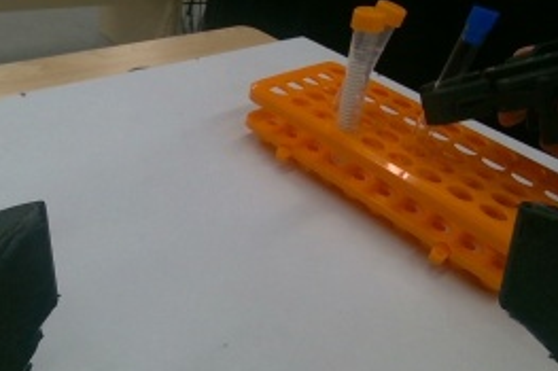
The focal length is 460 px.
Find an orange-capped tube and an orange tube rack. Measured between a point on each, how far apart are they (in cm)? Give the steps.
Orange-capped tube: pixel (376, 20), depth: about 28.6 cm
Orange tube rack: pixel (433, 177), depth: about 31.4 cm
Offset in the image plane: about 10.7 cm
Depth offset = 31.4 - 28.6 = 2.8 cm
Total distance = sqrt(offset in the image plane^2 + depth offset^2) = sqrt(10.7^2 + 2.8^2) = 11.1 cm
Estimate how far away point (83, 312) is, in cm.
23.6
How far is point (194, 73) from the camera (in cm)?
48.2
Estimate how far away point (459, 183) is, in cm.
30.8
